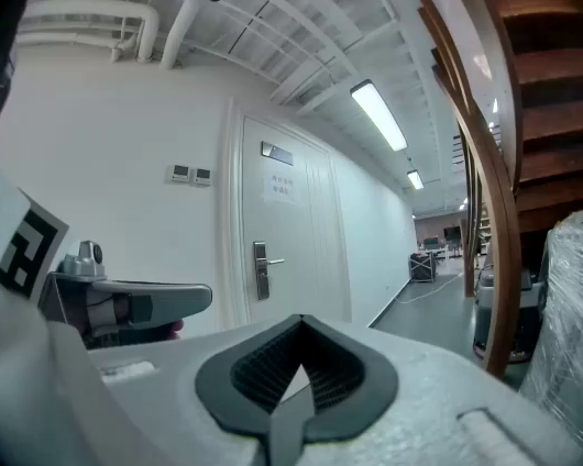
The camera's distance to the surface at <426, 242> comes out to three hundred thirty-four centimetres.
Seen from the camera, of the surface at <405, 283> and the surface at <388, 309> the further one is the surface at <405, 283>.
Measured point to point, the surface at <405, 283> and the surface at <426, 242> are one hundred forty centimetres apart.
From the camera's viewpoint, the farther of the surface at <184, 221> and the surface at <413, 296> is the surface at <413, 296>.
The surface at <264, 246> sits ninety-six centimetres from the camera.
